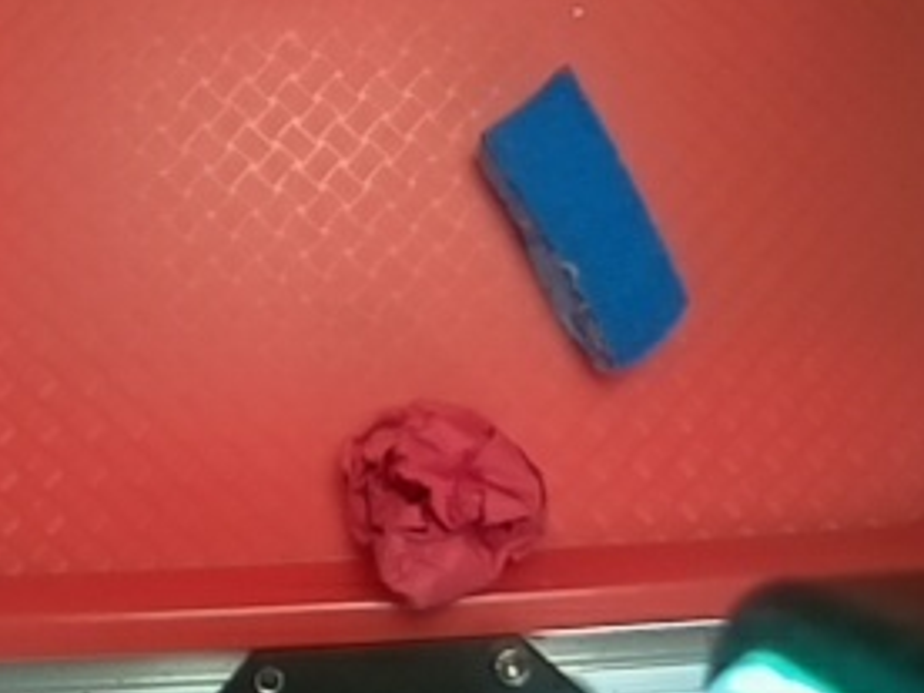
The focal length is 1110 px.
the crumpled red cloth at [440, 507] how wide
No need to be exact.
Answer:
The crumpled red cloth at [440, 507]: about 47 millimeters.
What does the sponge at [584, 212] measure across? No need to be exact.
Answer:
Probably around 32 millimeters.
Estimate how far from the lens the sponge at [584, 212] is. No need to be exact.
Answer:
Maybe 281 millimeters.
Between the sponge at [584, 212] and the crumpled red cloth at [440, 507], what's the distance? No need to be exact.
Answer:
approx 84 millimeters
